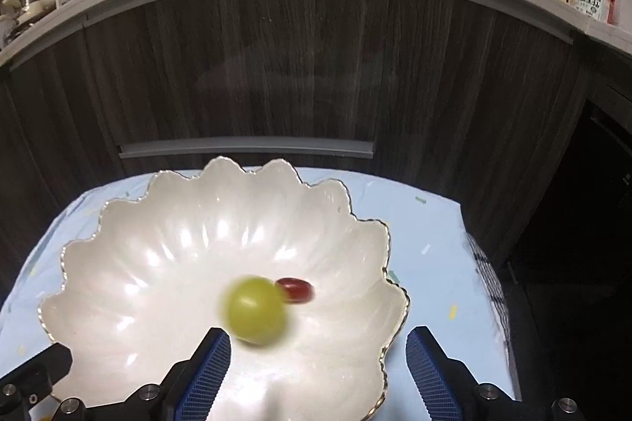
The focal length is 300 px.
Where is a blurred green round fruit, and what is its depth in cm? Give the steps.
Location: (256, 309)
Edge pixels: (254, 276), (254, 343)
Size in the image = 343 - 276 = 67 px
Real size ≈ 4.8 cm
Distance = focal length · real size / size in the image = 300 · 4.8 / 67 = 21.5 cm
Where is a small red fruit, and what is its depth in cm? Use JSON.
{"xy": [296, 289], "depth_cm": 24.0}
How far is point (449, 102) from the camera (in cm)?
45.3
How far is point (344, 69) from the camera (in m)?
0.434
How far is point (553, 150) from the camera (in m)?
0.459
